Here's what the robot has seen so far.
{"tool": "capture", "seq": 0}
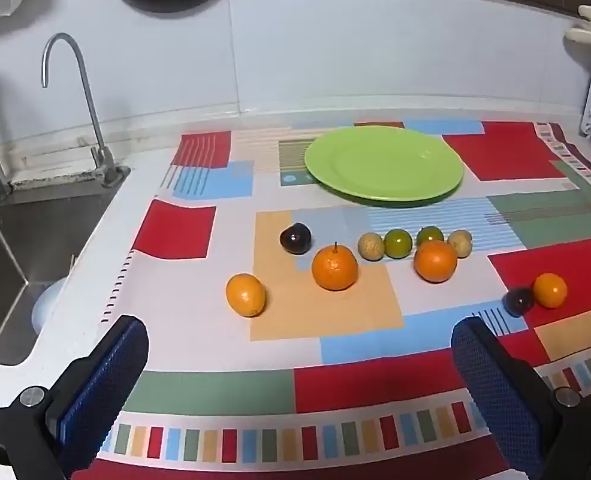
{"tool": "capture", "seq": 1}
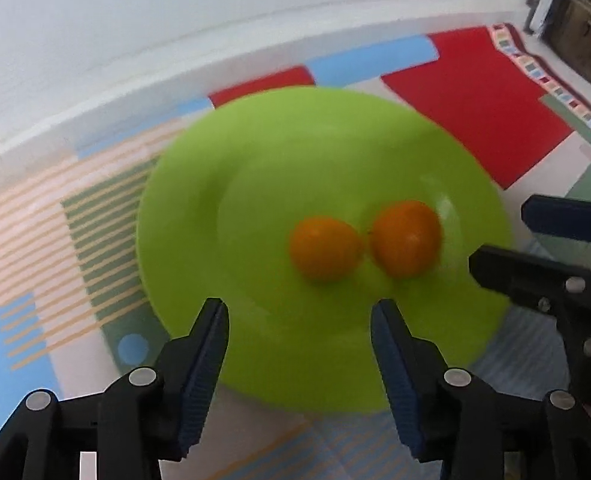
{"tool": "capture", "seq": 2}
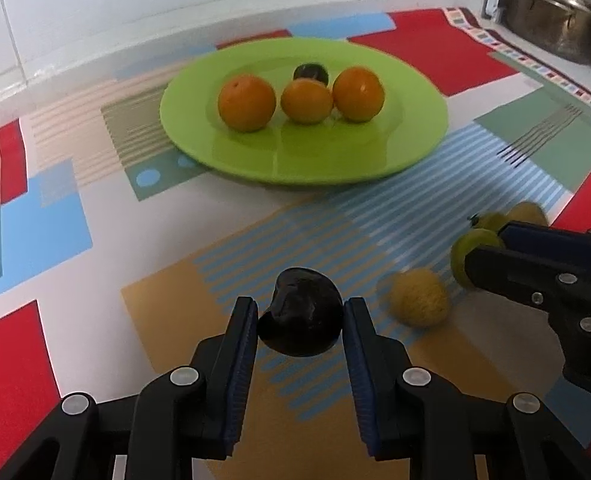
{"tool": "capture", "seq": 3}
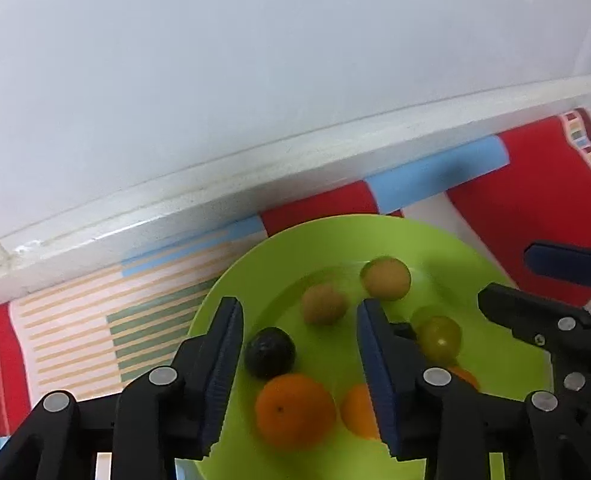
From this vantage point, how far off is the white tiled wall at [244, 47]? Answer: 17.8 cm.
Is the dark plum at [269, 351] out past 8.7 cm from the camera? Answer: Yes.
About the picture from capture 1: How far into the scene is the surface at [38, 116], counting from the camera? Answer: 19.6 cm.
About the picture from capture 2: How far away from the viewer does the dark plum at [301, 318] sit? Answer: 11.4 cm.
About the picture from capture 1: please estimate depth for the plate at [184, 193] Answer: 20.6 cm.
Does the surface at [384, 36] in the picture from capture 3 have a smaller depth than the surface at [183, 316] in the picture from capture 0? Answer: Yes.
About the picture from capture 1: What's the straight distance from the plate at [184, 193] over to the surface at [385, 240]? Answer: 11.6 cm.
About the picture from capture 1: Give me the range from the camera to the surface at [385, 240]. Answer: 18.2 cm.
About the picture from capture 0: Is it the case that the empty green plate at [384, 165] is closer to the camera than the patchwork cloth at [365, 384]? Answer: No.
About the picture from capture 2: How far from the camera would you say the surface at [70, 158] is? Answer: 23.8 cm.
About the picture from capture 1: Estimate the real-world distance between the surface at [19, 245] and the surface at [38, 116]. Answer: 8.8 cm.
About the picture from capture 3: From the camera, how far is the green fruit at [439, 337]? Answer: 19.4 cm.
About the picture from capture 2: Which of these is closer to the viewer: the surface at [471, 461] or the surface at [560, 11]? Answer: The surface at [471, 461].
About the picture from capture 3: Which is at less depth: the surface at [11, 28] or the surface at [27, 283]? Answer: The surface at [11, 28].
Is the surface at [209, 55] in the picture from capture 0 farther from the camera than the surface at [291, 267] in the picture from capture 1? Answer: Yes.
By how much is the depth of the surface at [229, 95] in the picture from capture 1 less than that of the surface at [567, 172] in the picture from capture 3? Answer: 5.0 cm.
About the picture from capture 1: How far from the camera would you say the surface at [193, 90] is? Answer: 24.5 cm.
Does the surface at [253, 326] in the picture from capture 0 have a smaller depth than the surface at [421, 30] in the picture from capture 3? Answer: No.
